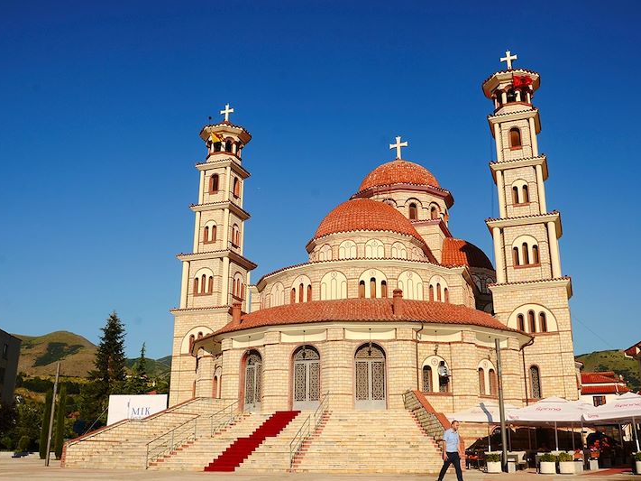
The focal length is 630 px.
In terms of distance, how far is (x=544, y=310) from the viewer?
1512 inches

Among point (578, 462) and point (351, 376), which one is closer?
point (578, 462)

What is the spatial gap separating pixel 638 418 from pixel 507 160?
24908 millimetres

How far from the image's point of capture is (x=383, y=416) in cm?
2720

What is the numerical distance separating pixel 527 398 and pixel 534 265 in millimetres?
8658

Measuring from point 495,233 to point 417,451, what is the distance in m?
22.4

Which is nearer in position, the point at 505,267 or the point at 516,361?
the point at 516,361

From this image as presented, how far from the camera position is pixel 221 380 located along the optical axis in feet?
112

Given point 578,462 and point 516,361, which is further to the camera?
point 516,361

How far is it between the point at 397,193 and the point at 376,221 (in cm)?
1321

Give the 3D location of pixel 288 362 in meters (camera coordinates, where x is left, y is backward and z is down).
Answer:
(1.58, -31.47, 6.08)

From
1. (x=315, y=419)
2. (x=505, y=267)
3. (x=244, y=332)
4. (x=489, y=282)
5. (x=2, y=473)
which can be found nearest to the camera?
(x=2, y=473)

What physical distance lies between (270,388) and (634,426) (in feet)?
52.8

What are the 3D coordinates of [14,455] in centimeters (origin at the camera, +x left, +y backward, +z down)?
(2010, -4157, 1411)

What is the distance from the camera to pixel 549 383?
36677 mm

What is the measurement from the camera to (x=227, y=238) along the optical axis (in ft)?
160

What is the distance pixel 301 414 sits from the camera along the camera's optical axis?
29.1 meters

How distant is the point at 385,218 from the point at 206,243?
15126 mm

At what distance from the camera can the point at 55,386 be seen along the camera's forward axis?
29.5 m

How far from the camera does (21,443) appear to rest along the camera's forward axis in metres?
44.5

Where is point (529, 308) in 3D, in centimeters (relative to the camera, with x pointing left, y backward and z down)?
(-1296, -3890, 419)

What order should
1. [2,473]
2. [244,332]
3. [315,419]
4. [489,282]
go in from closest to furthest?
[2,473] → [315,419] → [244,332] → [489,282]

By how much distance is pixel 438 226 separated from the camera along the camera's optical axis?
51.4 meters
